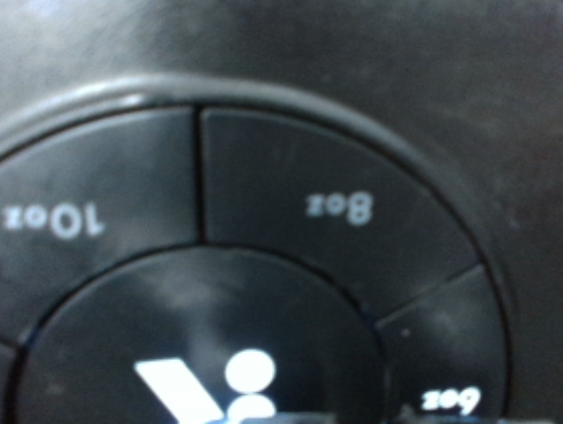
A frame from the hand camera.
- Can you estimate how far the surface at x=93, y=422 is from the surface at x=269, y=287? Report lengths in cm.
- approx. 2.3 cm
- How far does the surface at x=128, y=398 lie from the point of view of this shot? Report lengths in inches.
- approx. 2.5 in
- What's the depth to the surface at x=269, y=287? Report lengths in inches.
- approx. 2.4 in
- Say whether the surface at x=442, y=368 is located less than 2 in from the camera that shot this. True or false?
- false
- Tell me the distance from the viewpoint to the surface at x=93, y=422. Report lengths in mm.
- approx. 64 mm
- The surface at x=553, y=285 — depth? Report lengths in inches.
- approx. 2.6 in
